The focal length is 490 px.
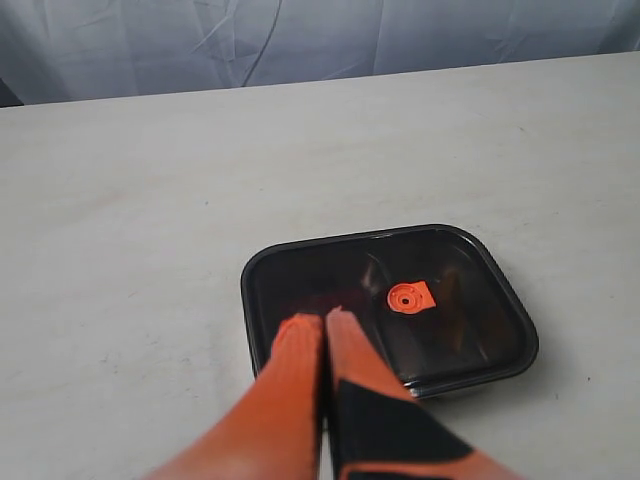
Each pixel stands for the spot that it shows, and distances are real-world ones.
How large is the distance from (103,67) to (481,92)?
1.877 feet

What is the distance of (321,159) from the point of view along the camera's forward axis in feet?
2.033

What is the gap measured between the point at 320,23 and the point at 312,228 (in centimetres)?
40.4

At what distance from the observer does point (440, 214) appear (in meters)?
0.567

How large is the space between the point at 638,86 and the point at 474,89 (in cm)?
28.9

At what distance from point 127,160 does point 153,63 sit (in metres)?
0.234

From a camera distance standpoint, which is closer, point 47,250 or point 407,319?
point 407,319

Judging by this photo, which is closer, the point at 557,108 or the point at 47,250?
the point at 47,250

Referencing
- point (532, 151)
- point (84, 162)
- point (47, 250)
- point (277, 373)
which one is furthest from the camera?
point (532, 151)

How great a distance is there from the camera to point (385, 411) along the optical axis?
0.246ft

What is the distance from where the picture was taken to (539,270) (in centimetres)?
51.8

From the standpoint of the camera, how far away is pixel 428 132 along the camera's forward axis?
68.1 cm

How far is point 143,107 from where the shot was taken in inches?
26.20

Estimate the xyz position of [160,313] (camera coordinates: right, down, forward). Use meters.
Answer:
(-0.143, 0.086, 0.446)

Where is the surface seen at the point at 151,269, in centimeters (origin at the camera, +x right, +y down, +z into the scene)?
(-16.2, 5.0, 47.9)

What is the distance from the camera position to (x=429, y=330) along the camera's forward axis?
42.7 cm

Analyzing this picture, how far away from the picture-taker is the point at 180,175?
0.577m

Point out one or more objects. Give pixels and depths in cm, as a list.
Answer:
- lid [470, 300]: 44.9 cm
- valve [410, 297]: 40.8 cm
